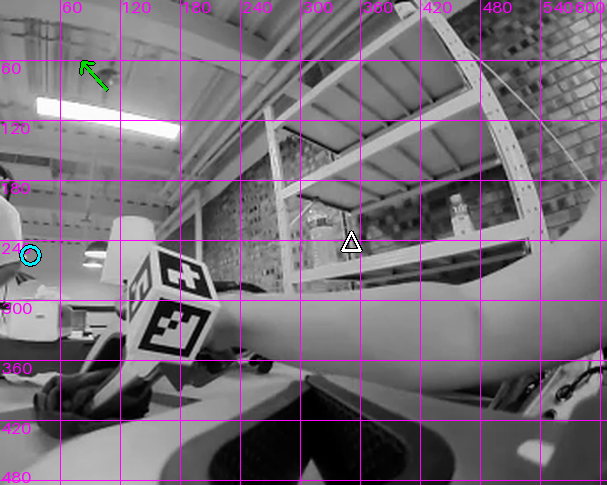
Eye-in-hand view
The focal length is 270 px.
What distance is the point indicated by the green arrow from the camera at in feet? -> 5.1 ft
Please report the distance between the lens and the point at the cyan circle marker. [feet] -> 9.2 ft
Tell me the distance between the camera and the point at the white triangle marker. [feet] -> 5.4 ft
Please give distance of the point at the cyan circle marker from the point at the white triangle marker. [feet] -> 15.4 ft
